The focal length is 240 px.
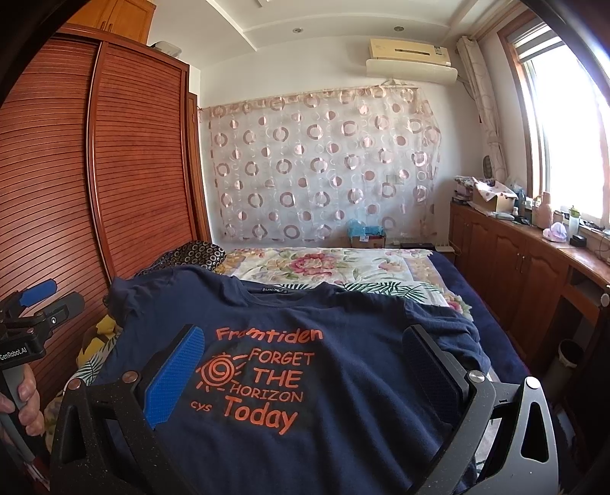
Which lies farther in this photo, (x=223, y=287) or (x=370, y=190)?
(x=370, y=190)

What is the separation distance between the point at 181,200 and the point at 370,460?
144.0 cm

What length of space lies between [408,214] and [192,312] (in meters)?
2.03

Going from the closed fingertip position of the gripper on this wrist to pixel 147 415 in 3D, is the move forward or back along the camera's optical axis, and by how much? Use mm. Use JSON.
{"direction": "back", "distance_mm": 71}

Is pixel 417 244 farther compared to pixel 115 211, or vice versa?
pixel 417 244

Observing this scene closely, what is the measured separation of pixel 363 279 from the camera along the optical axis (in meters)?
1.14

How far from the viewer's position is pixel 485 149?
1.56 metres

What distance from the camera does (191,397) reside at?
25.7 cm

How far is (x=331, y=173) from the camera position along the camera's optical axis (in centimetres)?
203.0

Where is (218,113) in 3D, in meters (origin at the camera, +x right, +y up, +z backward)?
(-0.836, 1.517, -2.016)

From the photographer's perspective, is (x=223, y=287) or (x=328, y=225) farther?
(x=328, y=225)

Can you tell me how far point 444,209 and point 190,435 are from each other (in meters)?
2.34

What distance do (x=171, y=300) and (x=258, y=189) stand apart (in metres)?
1.93

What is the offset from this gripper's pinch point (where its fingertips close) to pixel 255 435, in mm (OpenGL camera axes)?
(-50, -148, -78)

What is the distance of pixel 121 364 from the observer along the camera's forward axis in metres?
0.29

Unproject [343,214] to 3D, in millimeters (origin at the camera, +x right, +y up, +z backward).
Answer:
(382, 432, -2125)

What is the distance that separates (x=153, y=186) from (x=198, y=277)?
838 millimetres

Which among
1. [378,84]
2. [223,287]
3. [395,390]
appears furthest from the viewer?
[378,84]

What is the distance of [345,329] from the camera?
1.226ft

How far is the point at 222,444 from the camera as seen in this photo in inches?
7.60

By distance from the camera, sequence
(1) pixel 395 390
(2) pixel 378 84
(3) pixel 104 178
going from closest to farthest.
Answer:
1. (1) pixel 395 390
2. (3) pixel 104 178
3. (2) pixel 378 84

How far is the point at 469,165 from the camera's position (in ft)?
5.64

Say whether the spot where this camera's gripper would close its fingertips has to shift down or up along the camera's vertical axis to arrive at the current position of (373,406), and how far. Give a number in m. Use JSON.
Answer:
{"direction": "down", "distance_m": 0.125}

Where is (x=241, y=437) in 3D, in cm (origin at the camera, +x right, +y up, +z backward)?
(-6.4, -18.7, -20.4)

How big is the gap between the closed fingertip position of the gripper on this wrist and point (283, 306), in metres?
0.33

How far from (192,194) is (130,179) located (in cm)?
50.2

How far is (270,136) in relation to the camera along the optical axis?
79.02 inches
